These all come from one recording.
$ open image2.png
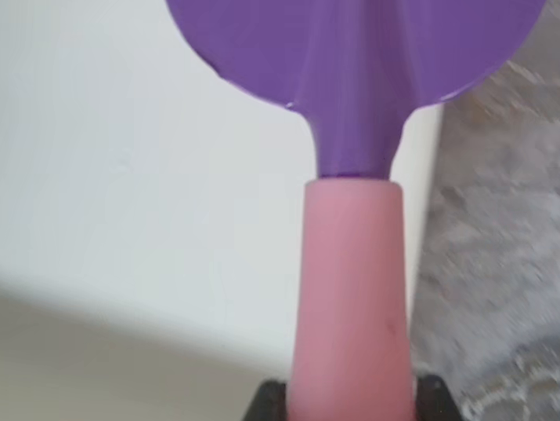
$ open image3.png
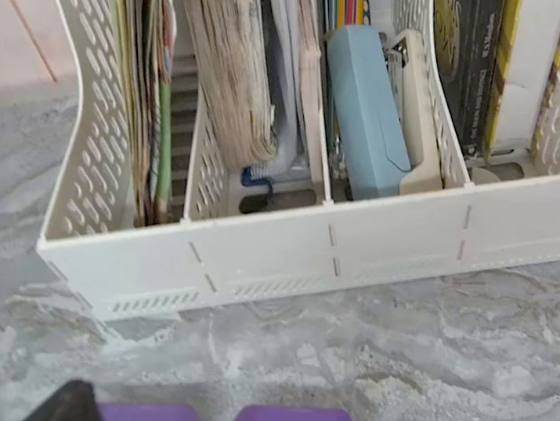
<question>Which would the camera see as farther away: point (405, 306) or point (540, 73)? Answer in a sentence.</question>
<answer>It's point (405, 306).</answer>
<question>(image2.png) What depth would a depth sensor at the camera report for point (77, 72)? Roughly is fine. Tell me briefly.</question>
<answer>Depth: 14 in.</answer>
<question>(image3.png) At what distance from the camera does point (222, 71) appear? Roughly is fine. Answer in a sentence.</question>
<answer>That's 14 in.</answer>
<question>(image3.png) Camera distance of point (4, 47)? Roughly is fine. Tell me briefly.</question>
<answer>Roughly 20 in from the viewpoint.</answer>
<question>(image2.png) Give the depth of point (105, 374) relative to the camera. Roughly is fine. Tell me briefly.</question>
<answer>12 in, roughly.</answer>
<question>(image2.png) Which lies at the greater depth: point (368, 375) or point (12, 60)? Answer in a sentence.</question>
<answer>Point (12, 60), it's more distant.</answer>
